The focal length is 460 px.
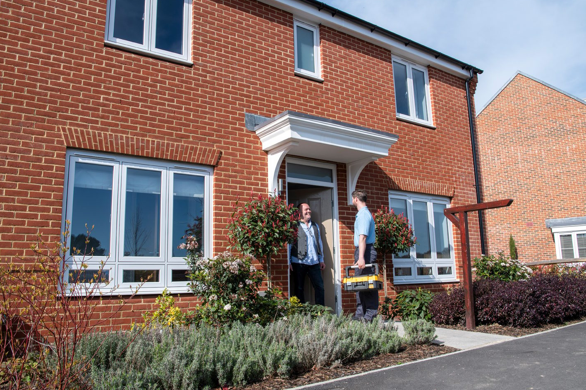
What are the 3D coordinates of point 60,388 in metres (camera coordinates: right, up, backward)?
(-1.69, -1.41, -3.34)

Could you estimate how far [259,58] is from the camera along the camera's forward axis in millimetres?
8031

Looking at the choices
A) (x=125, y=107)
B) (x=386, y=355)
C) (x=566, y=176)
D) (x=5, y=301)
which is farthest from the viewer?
(x=566, y=176)

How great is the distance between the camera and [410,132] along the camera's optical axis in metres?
10.1

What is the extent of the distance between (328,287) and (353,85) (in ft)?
13.3

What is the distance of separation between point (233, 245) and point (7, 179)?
304cm

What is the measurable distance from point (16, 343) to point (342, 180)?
224 inches

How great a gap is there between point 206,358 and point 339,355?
1525 millimetres

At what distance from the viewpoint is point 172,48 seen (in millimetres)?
7207

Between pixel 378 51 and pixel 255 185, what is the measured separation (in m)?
4.56

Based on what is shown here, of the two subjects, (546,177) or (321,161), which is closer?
(321,161)

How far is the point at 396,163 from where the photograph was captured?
961cm

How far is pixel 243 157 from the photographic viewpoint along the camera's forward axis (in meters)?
7.44

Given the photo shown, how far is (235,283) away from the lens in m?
5.93

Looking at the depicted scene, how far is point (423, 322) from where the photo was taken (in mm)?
6099

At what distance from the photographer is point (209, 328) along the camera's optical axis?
523 centimetres

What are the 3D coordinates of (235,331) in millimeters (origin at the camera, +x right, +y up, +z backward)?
(-620, -1488, -4967)

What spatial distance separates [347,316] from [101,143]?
4.76 m

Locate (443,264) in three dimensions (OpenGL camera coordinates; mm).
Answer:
(3323, -1534, -10131)

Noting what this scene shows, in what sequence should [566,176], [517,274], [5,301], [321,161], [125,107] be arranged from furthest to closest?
[566,176]
[517,274]
[321,161]
[125,107]
[5,301]

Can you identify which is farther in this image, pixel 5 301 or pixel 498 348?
pixel 498 348

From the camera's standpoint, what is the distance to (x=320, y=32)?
903 cm

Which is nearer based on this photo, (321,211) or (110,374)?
(110,374)
